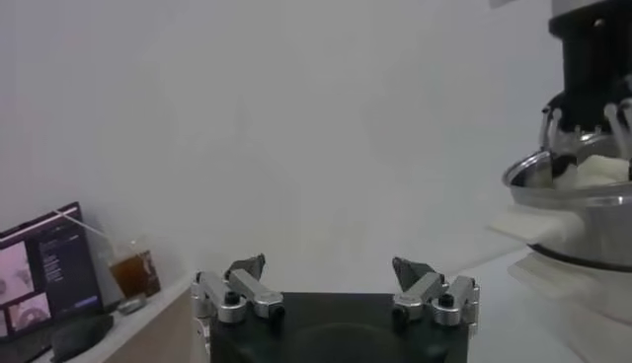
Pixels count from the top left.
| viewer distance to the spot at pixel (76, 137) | 0.713 metres |
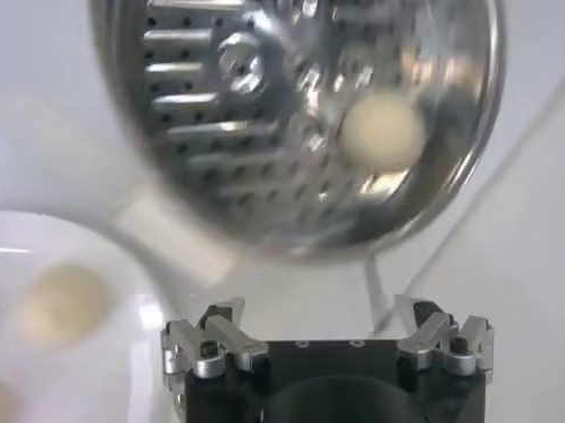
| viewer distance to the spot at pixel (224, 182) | 0.313 metres |
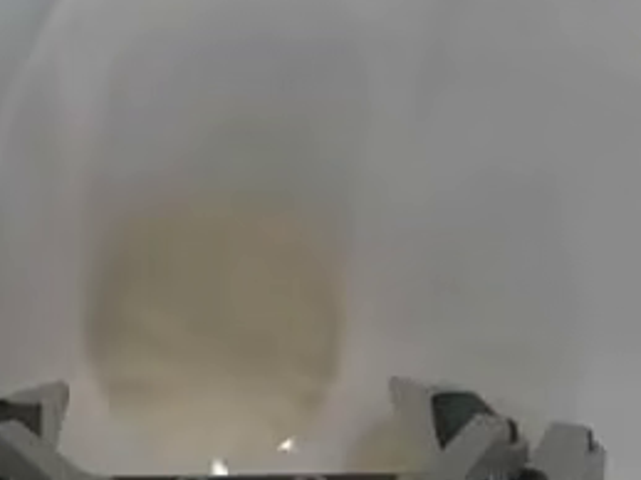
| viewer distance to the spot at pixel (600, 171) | 0.285 metres |
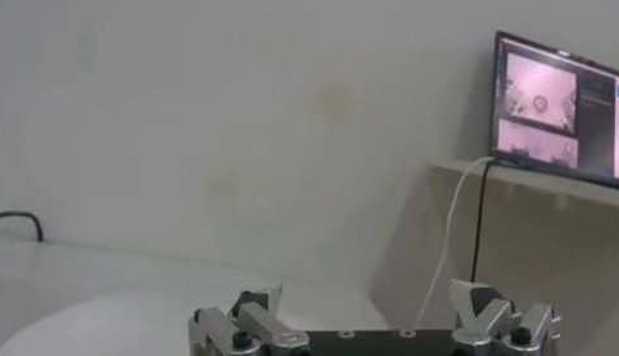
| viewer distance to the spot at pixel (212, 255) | 0.734 metres |
